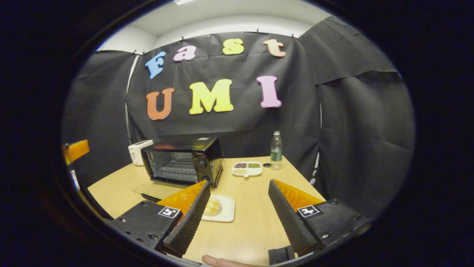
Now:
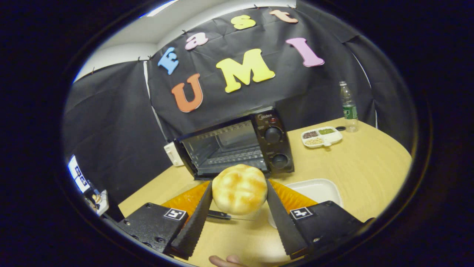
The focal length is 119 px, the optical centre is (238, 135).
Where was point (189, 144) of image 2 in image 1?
[150, 154]
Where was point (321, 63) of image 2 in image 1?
[278, 105]
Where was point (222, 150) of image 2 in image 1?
[174, 162]
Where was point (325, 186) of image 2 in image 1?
[229, 202]
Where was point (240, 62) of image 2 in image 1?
[210, 89]
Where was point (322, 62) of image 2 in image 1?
[279, 104]
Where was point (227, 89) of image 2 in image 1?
[191, 111]
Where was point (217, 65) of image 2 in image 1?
[191, 86]
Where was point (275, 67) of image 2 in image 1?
[236, 102]
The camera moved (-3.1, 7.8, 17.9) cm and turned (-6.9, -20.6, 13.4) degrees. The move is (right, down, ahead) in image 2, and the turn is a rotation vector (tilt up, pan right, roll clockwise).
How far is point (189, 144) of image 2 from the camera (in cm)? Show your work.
In image 1: (150, 154)
Lens distortion: too large to triangulate
Depth ≈ 39.1 cm
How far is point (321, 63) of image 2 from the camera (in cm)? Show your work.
In image 1: (278, 105)
Lens distortion: too large to triangulate
Depth ≈ 47.3 cm
